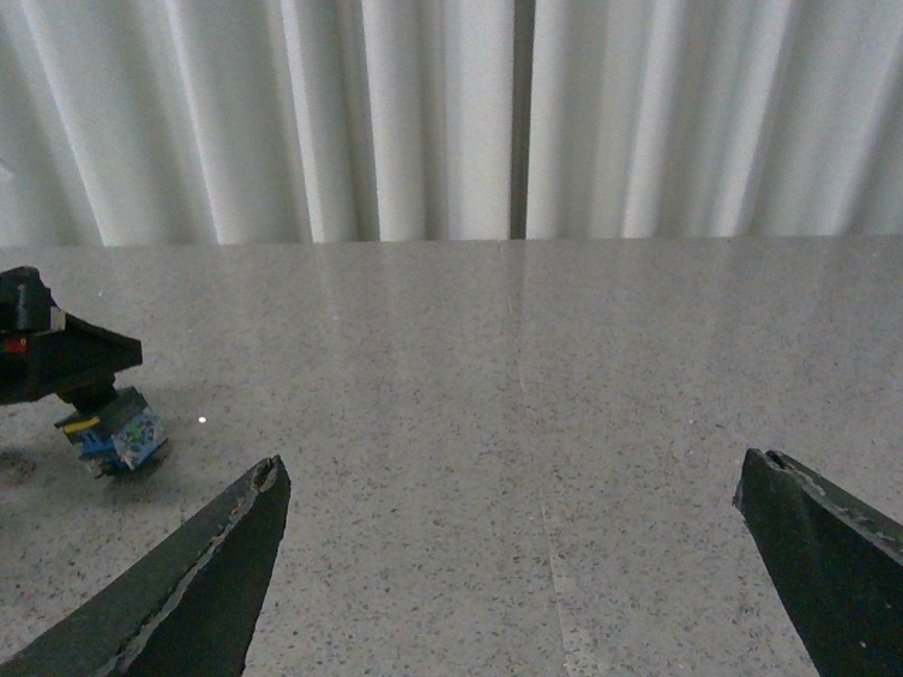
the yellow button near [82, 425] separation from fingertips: 28.6 cm
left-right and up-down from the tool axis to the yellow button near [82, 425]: left by 20.7 cm, down by 11.7 cm
